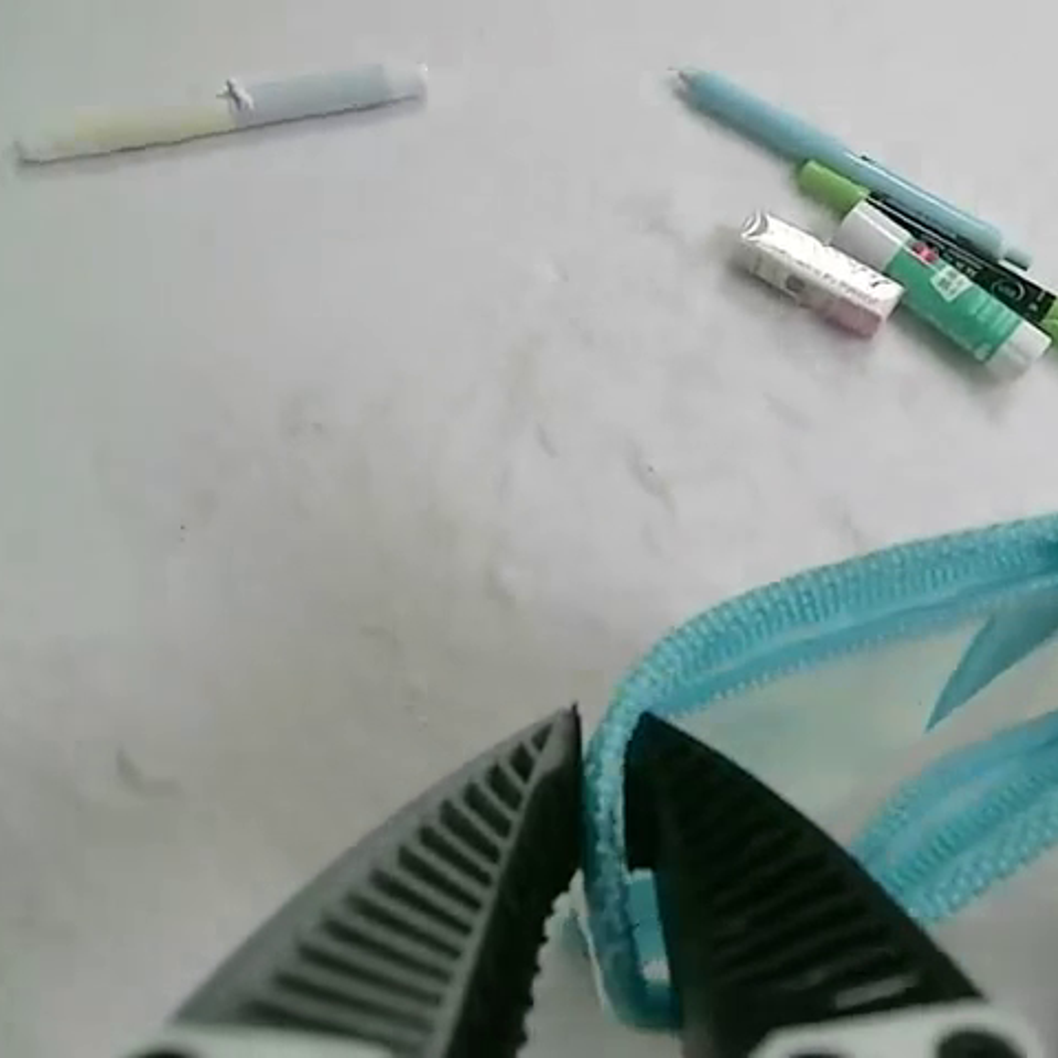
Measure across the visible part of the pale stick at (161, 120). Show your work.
Real size: about 13.8 cm
Edges: (17, 146), (422, 73)
Apparent size = sqrt((422 - 17)^2 + (146 - 73)^2) = 412 px
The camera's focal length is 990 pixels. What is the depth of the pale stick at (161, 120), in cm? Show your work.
Depth = focal length * real size / apparent size = 990 * 13.8 / 412 = 33.2 cm
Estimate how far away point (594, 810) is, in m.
0.122
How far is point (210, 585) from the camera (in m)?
0.307
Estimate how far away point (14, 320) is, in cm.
32.2
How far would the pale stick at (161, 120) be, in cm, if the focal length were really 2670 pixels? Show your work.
Depth = focal length * real size / apparent size = 2670 * 13.8 / 412 = 89.4 cm
